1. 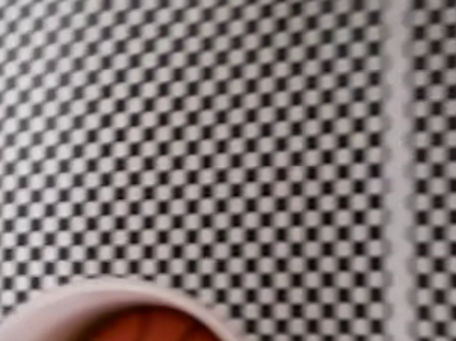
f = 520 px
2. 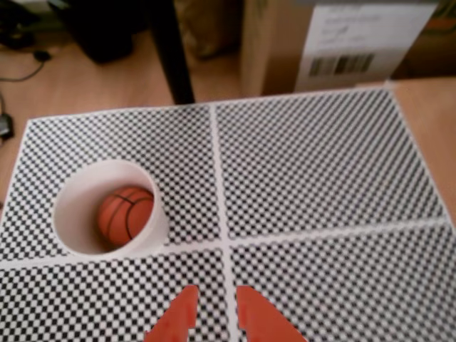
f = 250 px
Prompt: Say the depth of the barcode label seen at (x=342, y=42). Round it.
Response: Approx. 19 inches.

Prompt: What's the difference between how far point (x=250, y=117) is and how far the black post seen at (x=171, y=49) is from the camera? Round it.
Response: Approx. 2 inches.

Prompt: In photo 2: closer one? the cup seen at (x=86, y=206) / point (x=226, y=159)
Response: The cup seen at (x=86, y=206).

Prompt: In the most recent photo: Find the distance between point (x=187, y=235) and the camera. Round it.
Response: Approx. 12 inches.

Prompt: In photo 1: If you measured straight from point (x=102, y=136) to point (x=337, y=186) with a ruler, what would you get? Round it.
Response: Approx. 4 inches.

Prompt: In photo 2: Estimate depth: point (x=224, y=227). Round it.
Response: Approx. 12 inches.

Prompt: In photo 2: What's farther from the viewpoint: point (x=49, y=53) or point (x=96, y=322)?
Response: Point (x=49, y=53).

